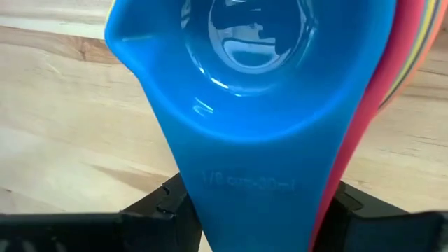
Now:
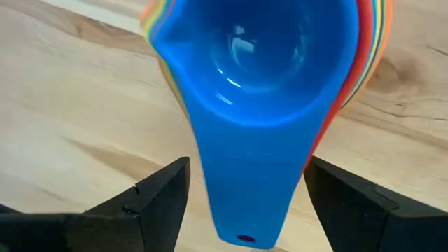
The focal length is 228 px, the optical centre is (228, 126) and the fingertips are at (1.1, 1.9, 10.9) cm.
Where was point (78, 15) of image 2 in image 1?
[77, 38]
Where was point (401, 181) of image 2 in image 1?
out of view
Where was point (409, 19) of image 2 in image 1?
out of view
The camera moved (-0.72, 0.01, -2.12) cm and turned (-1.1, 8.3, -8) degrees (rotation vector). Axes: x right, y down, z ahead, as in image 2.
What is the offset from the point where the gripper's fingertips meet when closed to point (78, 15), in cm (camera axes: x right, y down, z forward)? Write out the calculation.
Same point in image 1: (77, 38)
Lens distortion: small
With the camera's turn undone = (77, 38) rotated by (1.1, -8.3, 8) degrees = (39, -3)
Shift in x = 39 − 78 = -39 px
Pixels from centre = 39 − 228 = -189 px
Depth = (focal length × move right − pixels from centre × move ahead) ÷ shift = (228 × (-0.72) − (-189) × (-2.12)) ÷ (-39) = (-164.16 − 400.68) ÷ (-39) = -564.84 ÷ (-39) = 14.5 cm
Right of the camera ≈ -9.7 cm
Down from the camera ≈ -7.2 cm
Offset = (right, down, depth) − fingertips = (-9.7, -7.2, 14.5) − (1.1, 1.9, 10.9) = (-10.8, -9.1, 3.6) cm
Between the fingers? no
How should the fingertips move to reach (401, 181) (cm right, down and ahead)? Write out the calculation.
Same point in image 1: out of view, so can't triangulate
Depth by eye ≈ 15.0 cm
Right of the camera = (x − centre x) × depth ÷ focal length = (401 − 228) × 15.0 ÷ 228 = 11.4 cm
Down from the camera = (y − centre y) × depth ÷ focal length = (181 − 126) × 15.0 ÷ 228 = 3.6 cm
Offset = (right, down, depth) − fingertips = (11.4, 3.6, 15.0) − (1.1, 1.9, 10.9) = (10.3, 1.7, 4.1) cm
Between the fingers? no
